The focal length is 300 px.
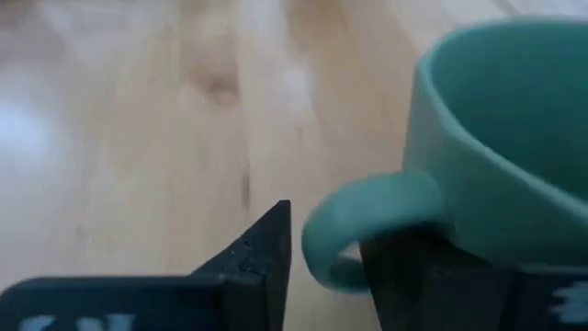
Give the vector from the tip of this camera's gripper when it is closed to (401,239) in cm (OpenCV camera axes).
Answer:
(1.6, -0.1, -3.6)

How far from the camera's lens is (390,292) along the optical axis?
0.075 m

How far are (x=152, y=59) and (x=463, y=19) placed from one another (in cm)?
26.7

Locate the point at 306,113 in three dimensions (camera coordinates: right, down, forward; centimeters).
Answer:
(0.9, -3.5, 20.0)

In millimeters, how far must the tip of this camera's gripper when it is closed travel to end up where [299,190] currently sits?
57

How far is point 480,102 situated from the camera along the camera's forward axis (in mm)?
106

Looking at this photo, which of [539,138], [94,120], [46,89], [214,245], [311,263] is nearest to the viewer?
[311,263]

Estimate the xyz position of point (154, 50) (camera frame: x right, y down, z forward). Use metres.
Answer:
(-0.114, -0.096, 0.246)

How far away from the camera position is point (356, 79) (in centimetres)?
21.8

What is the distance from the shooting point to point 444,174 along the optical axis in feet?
0.225

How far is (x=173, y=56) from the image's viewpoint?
0.785 feet

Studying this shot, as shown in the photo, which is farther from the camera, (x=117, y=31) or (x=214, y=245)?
(x=117, y=31)

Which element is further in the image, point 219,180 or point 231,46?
point 231,46

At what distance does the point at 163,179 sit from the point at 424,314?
0.152m

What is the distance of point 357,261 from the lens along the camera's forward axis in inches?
3.78

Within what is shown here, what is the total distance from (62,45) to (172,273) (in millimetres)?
237

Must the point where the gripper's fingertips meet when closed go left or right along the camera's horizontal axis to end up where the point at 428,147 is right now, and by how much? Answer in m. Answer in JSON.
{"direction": "right", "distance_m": 0.023}

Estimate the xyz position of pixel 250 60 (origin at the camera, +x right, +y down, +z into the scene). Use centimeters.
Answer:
(-3.3, -8.4, 23.5)

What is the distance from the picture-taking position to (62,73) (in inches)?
9.11

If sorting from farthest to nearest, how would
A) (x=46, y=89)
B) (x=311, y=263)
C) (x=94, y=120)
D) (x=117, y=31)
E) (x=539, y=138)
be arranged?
(x=117, y=31) > (x=46, y=89) > (x=94, y=120) > (x=539, y=138) > (x=311, y=263)

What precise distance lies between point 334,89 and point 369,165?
0.068 metres

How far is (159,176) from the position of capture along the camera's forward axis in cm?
17.3

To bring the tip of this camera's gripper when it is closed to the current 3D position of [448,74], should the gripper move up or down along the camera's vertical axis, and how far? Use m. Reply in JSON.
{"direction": "up", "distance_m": 0.047}

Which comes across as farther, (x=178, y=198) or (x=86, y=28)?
(x=86, y=28)

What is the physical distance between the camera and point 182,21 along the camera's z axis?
10.64 inches

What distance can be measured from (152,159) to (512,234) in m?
0.178

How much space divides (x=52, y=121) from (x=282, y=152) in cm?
15.9
